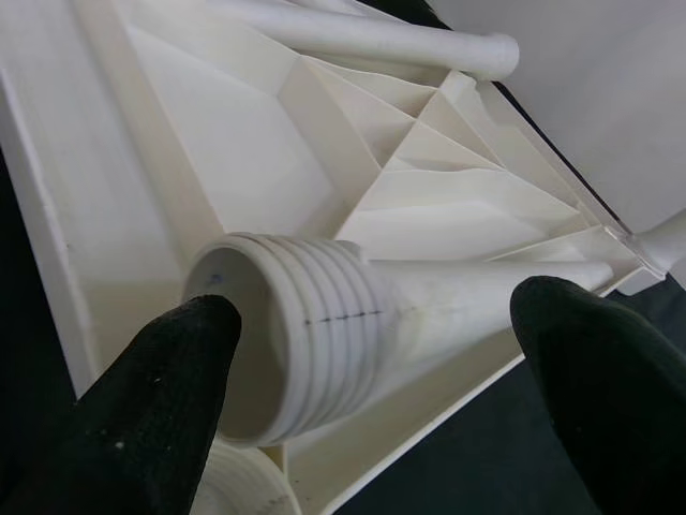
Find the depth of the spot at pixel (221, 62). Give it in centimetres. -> About 25.9cm from the camera.
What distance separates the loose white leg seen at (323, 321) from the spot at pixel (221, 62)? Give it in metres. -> I'd say 0.222m.
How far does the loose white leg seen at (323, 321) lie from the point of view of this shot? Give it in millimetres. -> Looks like 92mm.
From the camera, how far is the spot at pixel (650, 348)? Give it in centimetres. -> Depth: 6.5cm.
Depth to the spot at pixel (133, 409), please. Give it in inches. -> Looks like 2.4in.
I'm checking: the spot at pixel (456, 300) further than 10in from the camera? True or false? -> false
